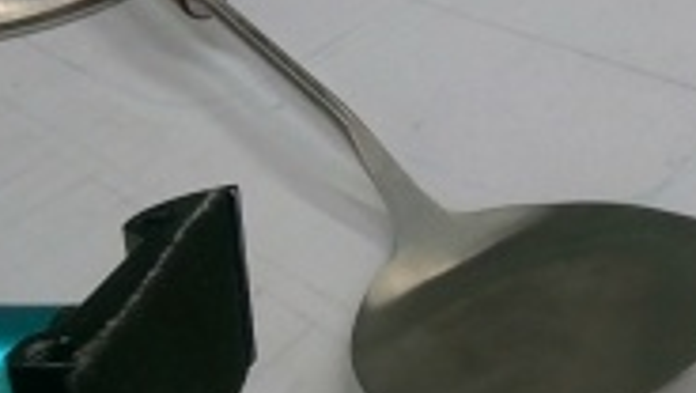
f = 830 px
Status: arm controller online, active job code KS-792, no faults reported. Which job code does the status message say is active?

The active job code is KS-792.

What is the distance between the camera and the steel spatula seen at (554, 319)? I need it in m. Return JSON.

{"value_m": 0.169}

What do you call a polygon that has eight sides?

A polygon with eight sides is called an octagon.

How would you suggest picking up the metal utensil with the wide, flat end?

Grasp it firmly by its narrow handle, since the broad end is smooth and could slip.

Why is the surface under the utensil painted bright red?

It isn't red; it's whitish grey.

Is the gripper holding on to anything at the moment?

Nothing that can be seen.

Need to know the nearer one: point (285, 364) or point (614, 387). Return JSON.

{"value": "point (614, 387)"}

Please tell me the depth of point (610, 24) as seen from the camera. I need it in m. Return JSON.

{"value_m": 0.275}

